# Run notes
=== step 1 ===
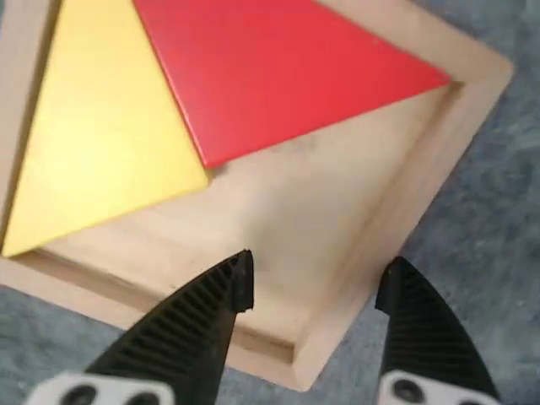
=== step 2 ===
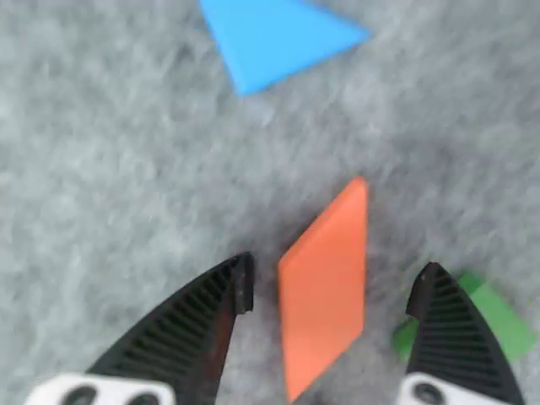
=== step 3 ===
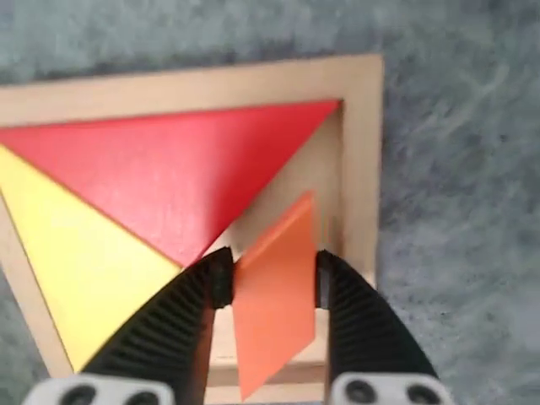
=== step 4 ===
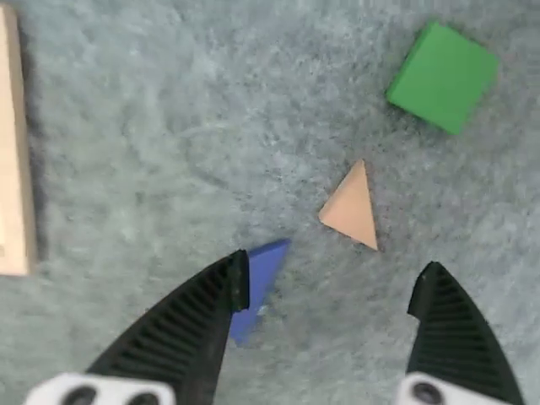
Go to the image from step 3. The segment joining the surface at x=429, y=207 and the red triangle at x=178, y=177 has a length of 0.081 meters.
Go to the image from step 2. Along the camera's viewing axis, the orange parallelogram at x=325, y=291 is 0.118 meters out.
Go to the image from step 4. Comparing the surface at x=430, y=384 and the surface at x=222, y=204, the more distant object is the surface at x=222, y=204.
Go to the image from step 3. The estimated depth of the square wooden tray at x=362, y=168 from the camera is 0.112 meters.
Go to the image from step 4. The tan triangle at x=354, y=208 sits 0.186 meters from the camera.
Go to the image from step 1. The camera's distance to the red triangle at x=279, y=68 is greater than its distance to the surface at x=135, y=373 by 0.025 meters.
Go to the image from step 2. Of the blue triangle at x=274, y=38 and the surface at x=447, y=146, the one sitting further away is the surface at x=447, y=146.
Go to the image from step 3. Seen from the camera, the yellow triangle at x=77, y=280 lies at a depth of 0.134 meters.
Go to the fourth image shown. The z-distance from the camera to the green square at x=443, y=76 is 0.167 meters.
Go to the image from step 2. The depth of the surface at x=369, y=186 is 0.117 meters.
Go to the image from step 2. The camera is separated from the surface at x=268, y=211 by 0.116 meters.
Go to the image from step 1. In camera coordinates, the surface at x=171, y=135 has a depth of 0.110 meters.
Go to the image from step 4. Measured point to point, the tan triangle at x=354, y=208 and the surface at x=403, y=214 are 0.030 meters apart.
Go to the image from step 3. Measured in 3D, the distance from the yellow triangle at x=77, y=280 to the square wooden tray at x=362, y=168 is 0.105 meters.
